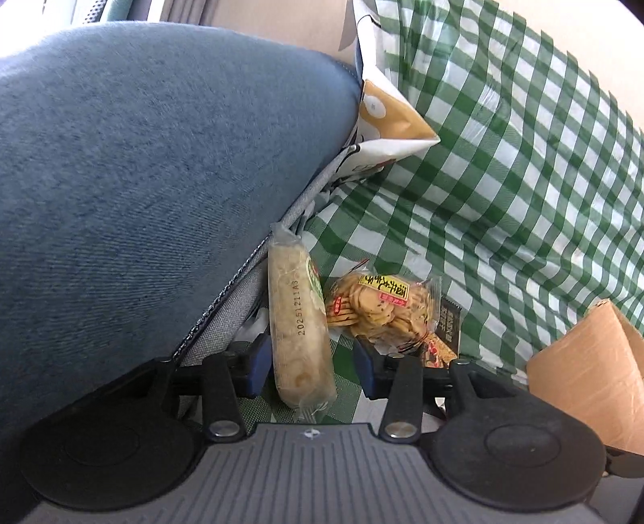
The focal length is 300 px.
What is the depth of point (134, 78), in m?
0.07
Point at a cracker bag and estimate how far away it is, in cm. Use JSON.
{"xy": [382, 310], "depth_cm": 20.3}
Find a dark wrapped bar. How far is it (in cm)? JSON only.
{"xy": [447, 335], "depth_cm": 24.6}
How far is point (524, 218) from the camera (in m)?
0.37
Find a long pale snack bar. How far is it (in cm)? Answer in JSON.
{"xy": [300, 327], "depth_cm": 15.6}
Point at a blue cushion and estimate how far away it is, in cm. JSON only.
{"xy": [141, 181], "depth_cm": 7.2}
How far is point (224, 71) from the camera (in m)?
0.11
